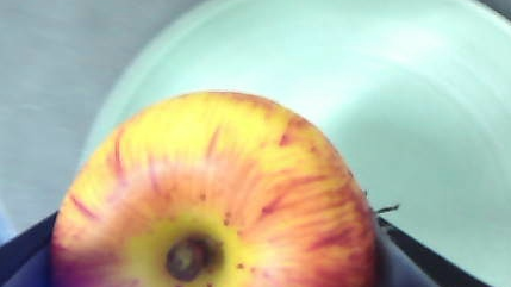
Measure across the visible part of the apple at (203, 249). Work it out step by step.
True size ~ 6.4 cm
Endpoints: (51, 251), (374, 248)
Apparent size = sqrt((374 - 51)**2 + (251 - 248)**2) = 323 px
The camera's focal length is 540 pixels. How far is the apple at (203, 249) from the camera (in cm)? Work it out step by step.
Distance = focal length * true size / apparent size = 540 * 6.4 / 323 = 10.7 cm
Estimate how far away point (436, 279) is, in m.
0.097
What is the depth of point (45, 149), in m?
0.261
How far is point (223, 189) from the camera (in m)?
0.099
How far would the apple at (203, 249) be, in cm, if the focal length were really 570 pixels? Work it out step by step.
Distance = focal length * true size / apparent size = 570 * 6.4 / 323 = 11.3 cm
